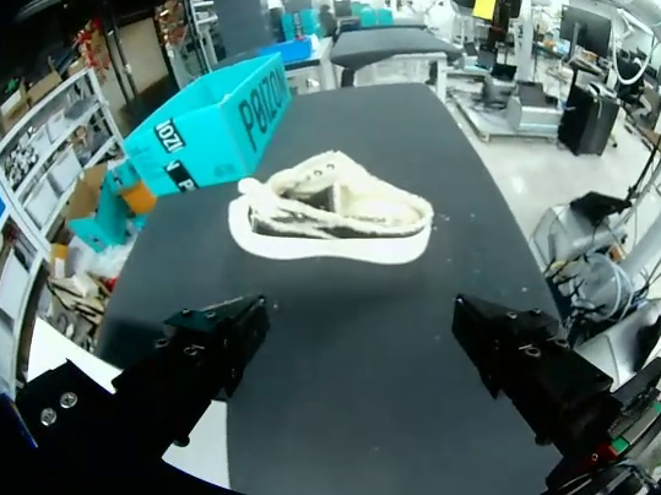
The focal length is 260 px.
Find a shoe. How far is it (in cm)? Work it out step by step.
Location: (312, 223)
Edges: (328, 256), (333, 151)
Size in pixels = √((333 - 328)² + (256 - 151)²) = 105 px
Real size ≈ 12.6 cm
Depth = focal length · real size / size in pixels = 260 · 12.6 / 105 = 31.2 cm
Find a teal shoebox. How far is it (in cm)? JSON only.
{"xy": [209, 135], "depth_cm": 37.7}
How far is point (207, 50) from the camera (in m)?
2.628
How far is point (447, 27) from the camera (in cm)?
318.4
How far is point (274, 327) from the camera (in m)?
0.255
